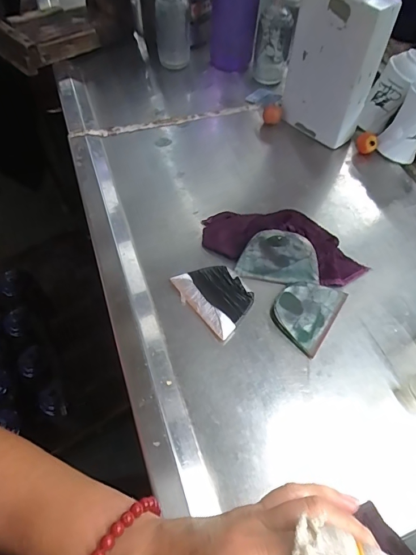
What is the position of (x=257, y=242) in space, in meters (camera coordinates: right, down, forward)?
(0.053, -0.037, 0.418)

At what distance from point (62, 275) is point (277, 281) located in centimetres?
85.1

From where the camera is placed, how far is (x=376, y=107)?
0.56 meters

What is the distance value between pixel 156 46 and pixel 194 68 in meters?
0.07

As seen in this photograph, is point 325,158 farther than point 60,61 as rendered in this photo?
No

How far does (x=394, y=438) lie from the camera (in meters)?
0.33

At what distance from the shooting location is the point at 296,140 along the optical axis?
0.57 meters

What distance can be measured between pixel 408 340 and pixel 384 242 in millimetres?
128

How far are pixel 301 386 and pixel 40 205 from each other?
1174mm

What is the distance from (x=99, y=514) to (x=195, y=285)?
0.737 feet

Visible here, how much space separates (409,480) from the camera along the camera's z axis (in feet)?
1.02

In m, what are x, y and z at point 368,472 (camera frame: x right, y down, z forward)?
(0.131, 0.160, 0.314)

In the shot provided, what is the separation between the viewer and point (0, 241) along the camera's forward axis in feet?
4.78

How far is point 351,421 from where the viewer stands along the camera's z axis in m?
0.34

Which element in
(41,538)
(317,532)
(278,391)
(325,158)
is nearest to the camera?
(317,532)

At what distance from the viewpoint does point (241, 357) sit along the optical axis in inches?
14.28

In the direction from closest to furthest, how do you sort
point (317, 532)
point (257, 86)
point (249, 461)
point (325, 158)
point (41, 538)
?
1. point (317, 532)
2. point (41, 538)
3. point (249, 461)
4. point (325, 158)
5. point (257, 86)

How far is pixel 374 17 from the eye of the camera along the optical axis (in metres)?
0.42

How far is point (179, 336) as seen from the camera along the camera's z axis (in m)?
0.38

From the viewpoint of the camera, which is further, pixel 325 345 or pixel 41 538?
pixel 325 345

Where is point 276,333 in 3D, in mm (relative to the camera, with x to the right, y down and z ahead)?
(67, 55, 377)

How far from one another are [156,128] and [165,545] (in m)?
0.53
